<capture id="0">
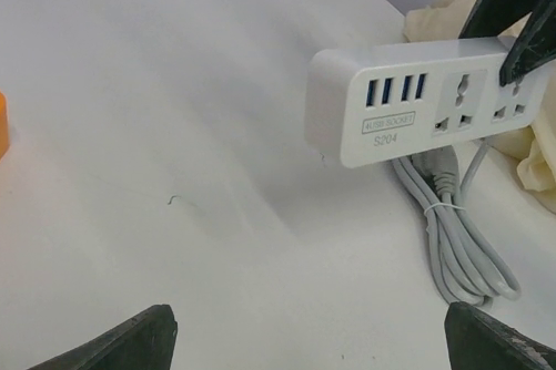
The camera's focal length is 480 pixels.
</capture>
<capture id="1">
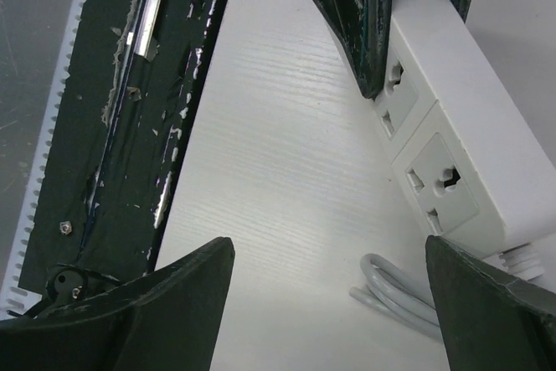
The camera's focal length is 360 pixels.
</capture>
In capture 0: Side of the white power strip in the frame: right.
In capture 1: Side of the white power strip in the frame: right.
